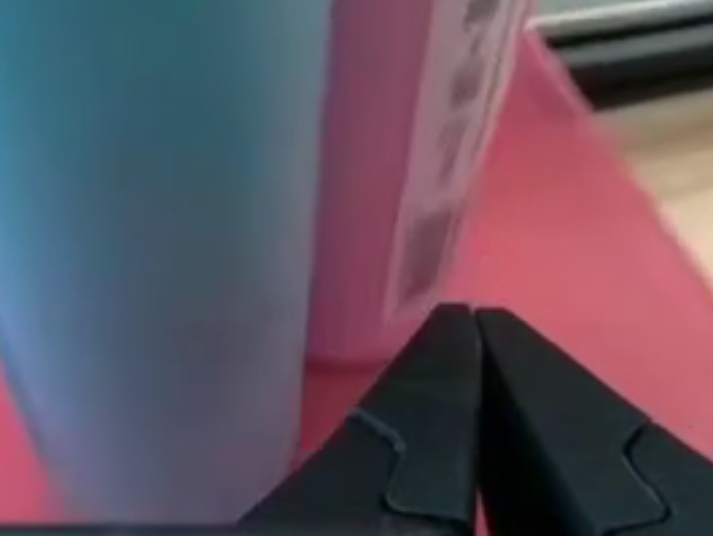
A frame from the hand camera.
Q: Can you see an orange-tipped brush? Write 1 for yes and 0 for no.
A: 0
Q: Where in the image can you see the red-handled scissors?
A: No red-handled scissors in view, so I can't say.
Q: Taking depth into account, what's the distance between the surface at (122,281) and the pink bottle at (458,1) in inches? Tell me briefly.
A: Roughly 2.2 inches.
Q: Distance of the teal bottle at (82,68) from the lens in inches? Tell me briefly.
A: Approximately 3.3 inches.
Q: Is the surface at (456,127) less than 3 inches away from where the picture was taken? Write 1 for yes and 0 for no.
A: 0
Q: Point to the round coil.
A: I can't find the round coil in this picture.
